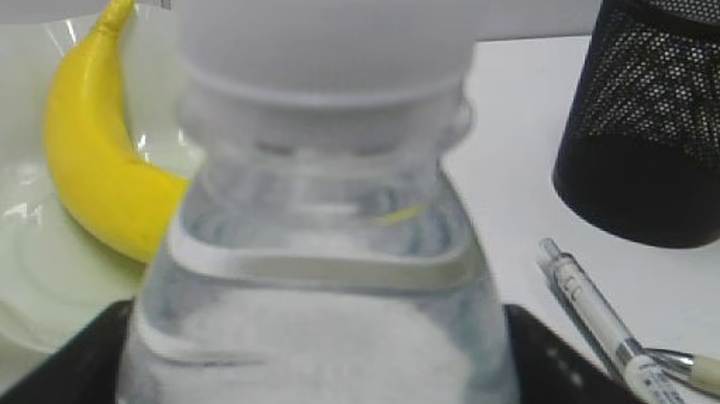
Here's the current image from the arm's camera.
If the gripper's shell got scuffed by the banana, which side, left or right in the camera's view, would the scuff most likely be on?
left

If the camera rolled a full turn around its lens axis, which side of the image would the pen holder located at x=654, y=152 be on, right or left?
right

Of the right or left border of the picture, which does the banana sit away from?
right

